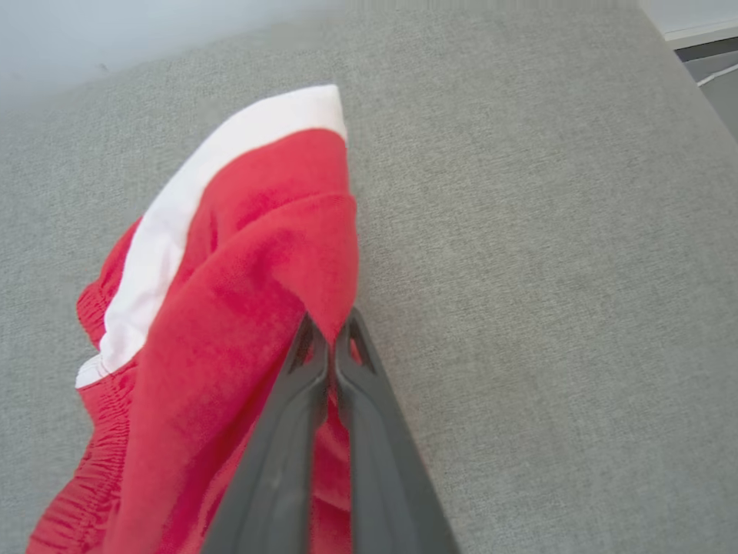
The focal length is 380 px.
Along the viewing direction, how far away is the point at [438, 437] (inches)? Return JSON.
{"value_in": 7}
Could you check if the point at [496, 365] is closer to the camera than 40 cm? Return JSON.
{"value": true}
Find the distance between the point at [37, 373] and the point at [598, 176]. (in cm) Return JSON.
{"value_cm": 33}
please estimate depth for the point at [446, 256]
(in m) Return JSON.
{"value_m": 0.20}
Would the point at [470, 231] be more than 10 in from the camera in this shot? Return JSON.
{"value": false}
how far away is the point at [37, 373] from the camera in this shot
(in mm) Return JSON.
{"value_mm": 192}
